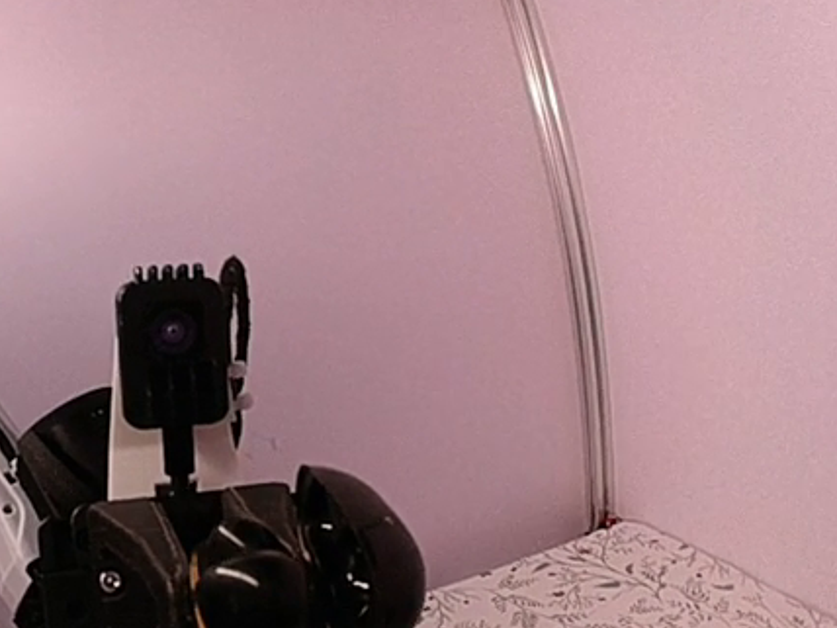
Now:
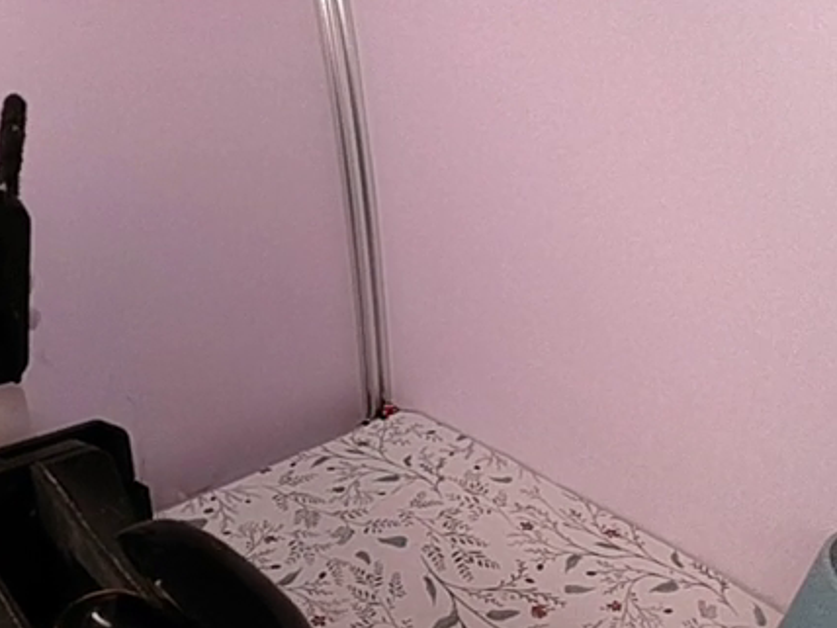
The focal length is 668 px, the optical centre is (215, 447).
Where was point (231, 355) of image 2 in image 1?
[458, 455]
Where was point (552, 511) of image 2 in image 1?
[774, 618]
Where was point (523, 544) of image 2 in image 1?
out of view
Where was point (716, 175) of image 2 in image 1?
out of view
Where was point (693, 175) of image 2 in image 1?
out of view
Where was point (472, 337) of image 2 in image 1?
[696, 437]
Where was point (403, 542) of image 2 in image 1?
out of view
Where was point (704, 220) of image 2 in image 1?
out of view
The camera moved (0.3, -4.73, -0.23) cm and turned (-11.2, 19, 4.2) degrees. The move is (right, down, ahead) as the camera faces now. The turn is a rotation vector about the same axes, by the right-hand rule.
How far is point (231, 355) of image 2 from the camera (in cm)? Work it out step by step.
Match in image 1: (458, 455)
Lens distortion: too large to triangulate
Depth by eye ≈ 84.1 cm
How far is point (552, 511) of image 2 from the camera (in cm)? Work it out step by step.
Match in image 1: (774, 618)
Lens distortion: too large to triangulate
Depth by eye ≈ 65.4 cm
